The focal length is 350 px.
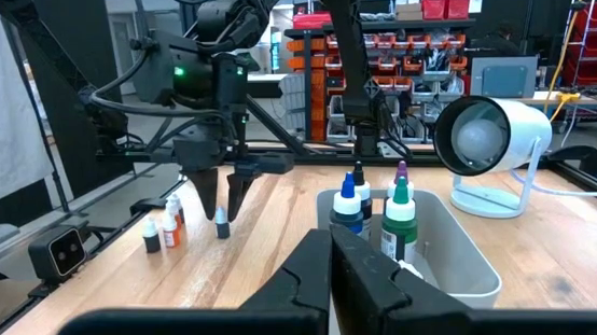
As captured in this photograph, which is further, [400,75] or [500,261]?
[400,75]

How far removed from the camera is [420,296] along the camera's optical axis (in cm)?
6.1

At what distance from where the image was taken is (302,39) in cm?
260.6

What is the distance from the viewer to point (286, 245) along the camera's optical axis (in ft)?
1.506

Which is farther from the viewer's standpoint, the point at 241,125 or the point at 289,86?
the point at 289,86

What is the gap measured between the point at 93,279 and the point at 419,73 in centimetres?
217.6

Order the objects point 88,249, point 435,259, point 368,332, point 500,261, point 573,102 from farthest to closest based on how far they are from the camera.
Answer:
point 573,102 → point 88,249 → point 500,261 → point 435,259 → point 368,332

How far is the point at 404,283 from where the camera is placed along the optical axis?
0.217ft

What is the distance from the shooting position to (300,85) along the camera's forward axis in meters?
2.730

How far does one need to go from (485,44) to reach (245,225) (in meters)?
2.291

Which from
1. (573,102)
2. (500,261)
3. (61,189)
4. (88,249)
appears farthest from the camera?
(61,189)

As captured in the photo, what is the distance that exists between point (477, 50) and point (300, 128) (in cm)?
134.7

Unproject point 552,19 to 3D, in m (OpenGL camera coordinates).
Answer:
(2.602, 1.513, -3.634)

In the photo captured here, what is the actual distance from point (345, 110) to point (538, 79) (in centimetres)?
208.7

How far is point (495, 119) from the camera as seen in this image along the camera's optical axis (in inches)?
18.99

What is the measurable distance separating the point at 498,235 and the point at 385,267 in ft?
1.555

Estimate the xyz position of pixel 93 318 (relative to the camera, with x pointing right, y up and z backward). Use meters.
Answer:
(-0.021, -0.015, -0.034)

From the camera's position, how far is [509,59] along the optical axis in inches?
81.92

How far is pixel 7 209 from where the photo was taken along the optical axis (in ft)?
6.607

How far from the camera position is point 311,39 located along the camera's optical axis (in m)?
2.527

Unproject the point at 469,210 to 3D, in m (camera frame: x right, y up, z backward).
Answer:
(0.260, -0.066, -0.532)

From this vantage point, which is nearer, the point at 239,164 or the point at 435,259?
the point at 435,259

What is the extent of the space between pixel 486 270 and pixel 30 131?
105.32 inches
